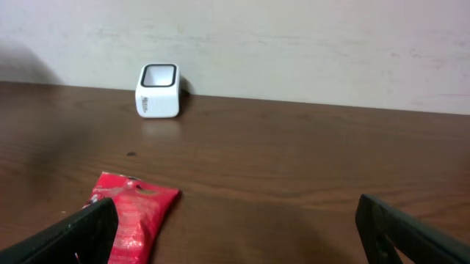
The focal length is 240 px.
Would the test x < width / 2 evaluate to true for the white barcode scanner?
yes
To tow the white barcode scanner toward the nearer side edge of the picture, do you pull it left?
yes
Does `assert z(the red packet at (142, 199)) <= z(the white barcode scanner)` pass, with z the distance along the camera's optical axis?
yes
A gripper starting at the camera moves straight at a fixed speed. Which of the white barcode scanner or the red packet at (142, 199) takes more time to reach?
the white barcode scanner
